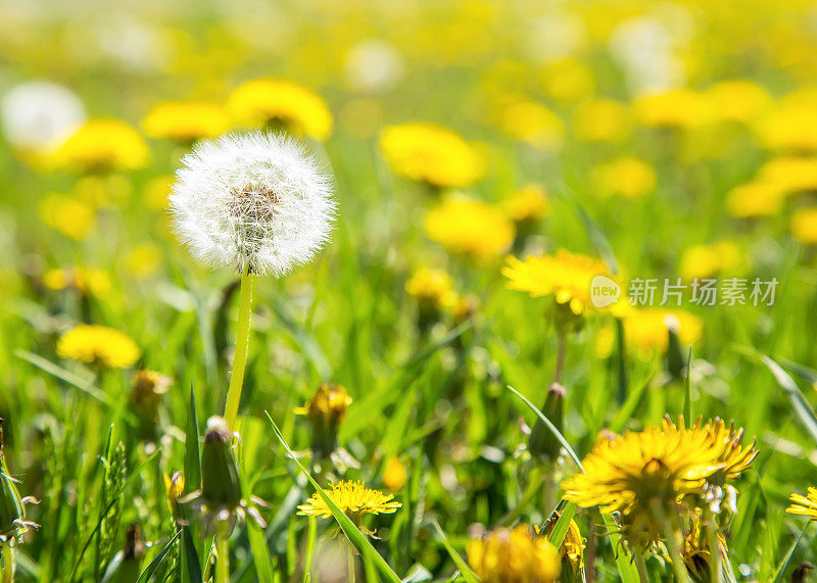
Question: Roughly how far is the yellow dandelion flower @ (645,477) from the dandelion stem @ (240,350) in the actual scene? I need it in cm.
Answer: 10.6cm.

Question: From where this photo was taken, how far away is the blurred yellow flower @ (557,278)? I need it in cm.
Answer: 37.5cm.

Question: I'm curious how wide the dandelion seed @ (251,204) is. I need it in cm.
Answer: 4.5cm.

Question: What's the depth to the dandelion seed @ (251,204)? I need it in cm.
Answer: 29.7cm.

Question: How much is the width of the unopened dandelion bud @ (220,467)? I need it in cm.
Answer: 0.9cm.

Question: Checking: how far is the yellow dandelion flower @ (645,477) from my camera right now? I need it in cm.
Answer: 26.6cm.

